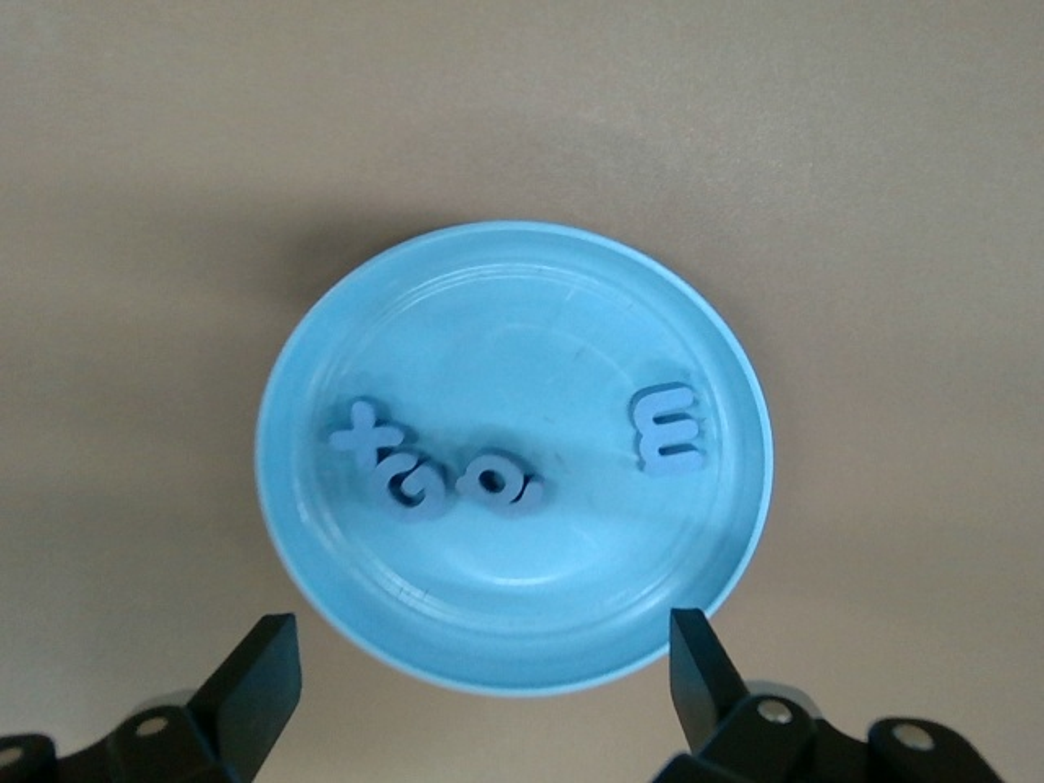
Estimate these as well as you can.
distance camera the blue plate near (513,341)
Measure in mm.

245 mm

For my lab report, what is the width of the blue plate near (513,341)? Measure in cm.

19.5 cm

